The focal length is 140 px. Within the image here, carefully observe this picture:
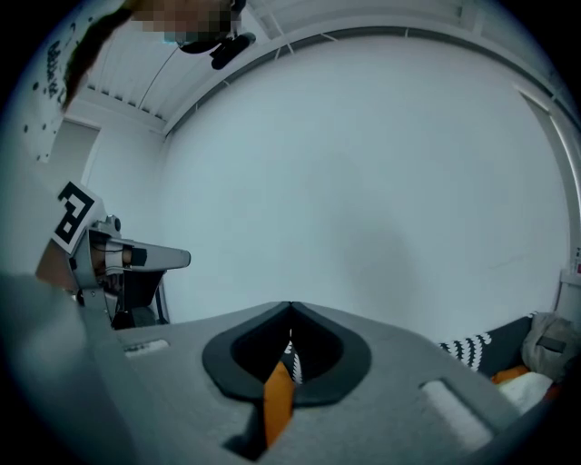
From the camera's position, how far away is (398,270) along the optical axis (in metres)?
0.381

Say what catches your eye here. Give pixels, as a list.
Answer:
- orange strip [277,400]

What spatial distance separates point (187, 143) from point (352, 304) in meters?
1.921

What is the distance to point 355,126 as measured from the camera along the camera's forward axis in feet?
1.519

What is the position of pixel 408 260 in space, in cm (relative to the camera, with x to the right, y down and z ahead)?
(38.3, 8.5, 37.1)

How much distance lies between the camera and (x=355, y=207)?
454mm

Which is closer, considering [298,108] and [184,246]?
[298,108]

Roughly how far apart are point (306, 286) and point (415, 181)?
0.559 m

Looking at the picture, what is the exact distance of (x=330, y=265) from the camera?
1.549 ft

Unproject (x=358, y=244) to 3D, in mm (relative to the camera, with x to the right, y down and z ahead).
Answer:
(225, 36, 442)

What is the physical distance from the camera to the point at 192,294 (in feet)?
2.654

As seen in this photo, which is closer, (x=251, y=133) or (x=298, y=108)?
(x=298, y=108)

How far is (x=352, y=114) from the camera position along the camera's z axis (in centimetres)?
46.8

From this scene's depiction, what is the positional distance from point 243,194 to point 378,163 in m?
0.617

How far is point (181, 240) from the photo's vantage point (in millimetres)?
907

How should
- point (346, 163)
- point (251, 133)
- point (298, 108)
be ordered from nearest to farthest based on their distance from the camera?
point (346, 163) < point (298, 108) < point (251, 133)

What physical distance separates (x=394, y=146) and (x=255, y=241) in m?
0.700

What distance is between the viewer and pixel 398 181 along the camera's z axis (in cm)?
39.5
